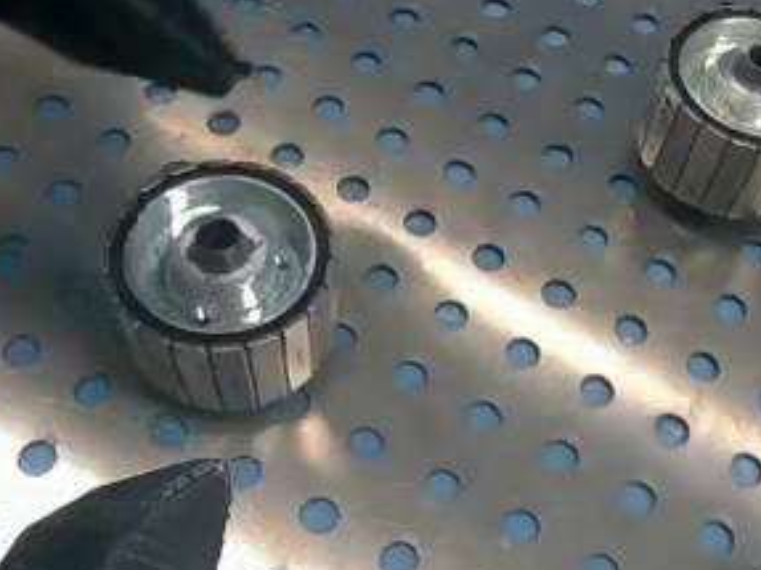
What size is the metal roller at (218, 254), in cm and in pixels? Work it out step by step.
True span: about 4.3 cm
Opposite edges: (214, 166), (226, 412)
Span in pixels = sqrt((226 - 214)^2 + (412 - 166)^2) = 246 px
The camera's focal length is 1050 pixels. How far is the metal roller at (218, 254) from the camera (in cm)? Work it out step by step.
Distance = focal length * true span / span in pixels = 1050 * 4.3 / 246 = 18.4 cm
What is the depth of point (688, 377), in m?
0.21
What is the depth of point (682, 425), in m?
0.20
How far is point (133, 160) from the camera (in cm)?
21.1
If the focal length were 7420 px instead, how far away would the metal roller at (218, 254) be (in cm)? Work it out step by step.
Distance = focal length * true span / span in pixels = 7420 * 4.3 / 246 = 129.7 cm
